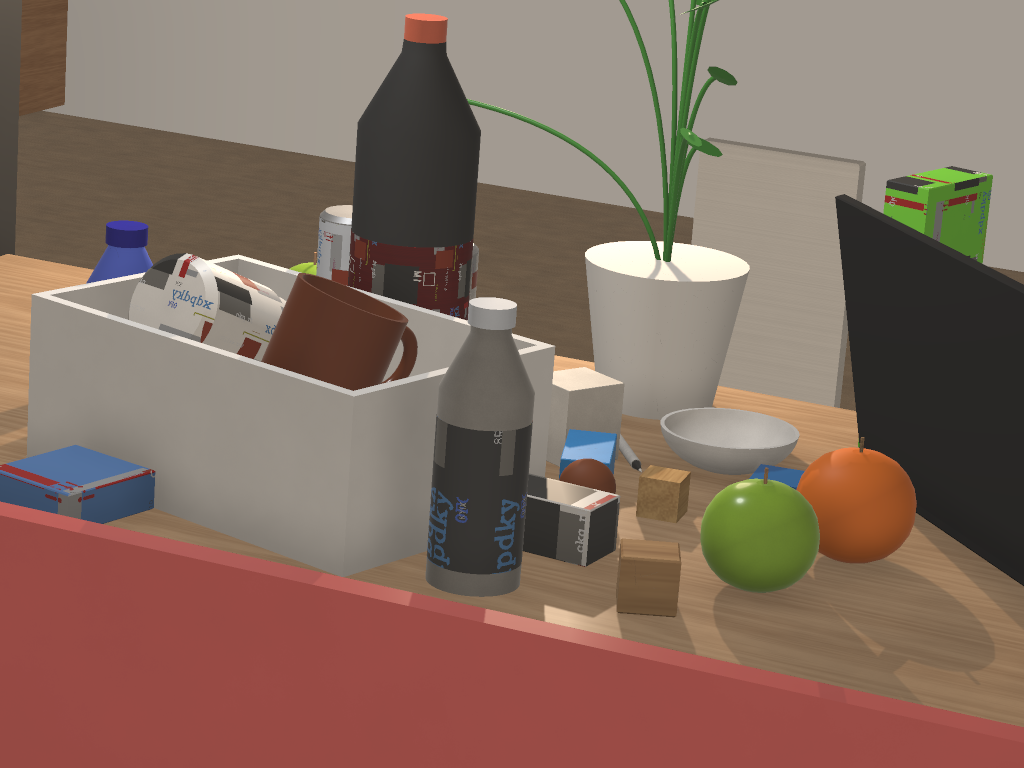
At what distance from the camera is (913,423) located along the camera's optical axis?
2.105 m

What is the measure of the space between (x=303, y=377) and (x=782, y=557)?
324 millimetres

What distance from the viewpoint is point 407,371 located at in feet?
6.750

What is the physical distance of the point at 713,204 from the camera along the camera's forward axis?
5.361m

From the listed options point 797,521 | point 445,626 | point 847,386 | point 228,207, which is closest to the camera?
point 445,626

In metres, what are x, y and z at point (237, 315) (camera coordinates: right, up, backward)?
(-0.187, 0.047, -2.063)

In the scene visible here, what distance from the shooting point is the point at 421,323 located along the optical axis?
210.5 cm

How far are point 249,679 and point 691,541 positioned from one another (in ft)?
1.575

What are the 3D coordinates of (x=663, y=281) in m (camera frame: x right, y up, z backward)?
(0.113, 0.077, -2.266)

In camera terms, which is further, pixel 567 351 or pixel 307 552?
pixel 567 351

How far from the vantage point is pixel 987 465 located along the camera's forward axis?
2.010 metres

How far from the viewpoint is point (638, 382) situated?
7.562 feet

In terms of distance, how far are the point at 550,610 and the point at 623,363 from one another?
1.457ft

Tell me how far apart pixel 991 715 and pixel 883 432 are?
411mm

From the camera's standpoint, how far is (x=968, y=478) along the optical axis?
2.042 m

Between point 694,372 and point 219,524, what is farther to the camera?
point 694,372

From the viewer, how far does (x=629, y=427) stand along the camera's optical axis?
228.9 centimetres
